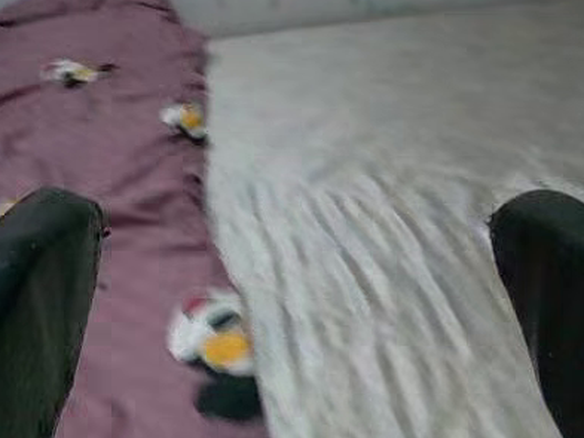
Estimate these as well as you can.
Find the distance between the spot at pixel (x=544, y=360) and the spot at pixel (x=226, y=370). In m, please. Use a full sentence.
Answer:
The Euclidean distance from the spot at pixel (x=544, y=360) to the spot at pixel (x=226, y=370) measures 0.400 metres.
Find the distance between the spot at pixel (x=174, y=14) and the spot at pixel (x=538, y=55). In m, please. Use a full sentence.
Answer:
The Euclidean distance from the spot at pixel (x=174, y=14) to the spot at pixel (x=538, y=55) measures 0.723 metres.
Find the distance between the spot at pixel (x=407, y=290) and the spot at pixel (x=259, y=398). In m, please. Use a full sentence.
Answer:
The Euclidean distance from the spot at pixel (x=407, y=290) to the spot at pixel (x=259, y=398) measures 0.181 metres.
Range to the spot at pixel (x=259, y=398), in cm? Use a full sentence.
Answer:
The distance from the camera to the spot at pixel (x=259, y=398) is 45.8 centimetres.
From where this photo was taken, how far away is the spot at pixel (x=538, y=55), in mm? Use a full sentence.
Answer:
The spot at pixel (x=538, y=55) is at a depth of 1085 millimetres.
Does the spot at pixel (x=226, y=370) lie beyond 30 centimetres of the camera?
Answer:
Yes
